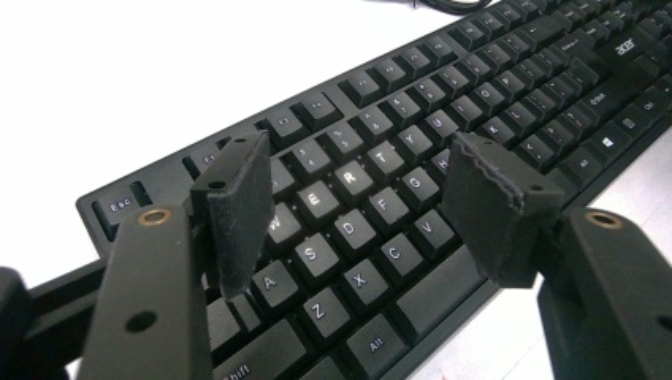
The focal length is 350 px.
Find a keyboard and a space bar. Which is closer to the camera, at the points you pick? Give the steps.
Keyboard: pixel (539, 75), depth: about 19.7 cm
Space bar: pixel (423, 306), depth: about 13.1 cm
Comparison: 13.1 < 19.7
Closer to the camera: space bar
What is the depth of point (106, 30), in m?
0.20
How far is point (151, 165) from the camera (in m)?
0.14
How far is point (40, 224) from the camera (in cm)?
14.5
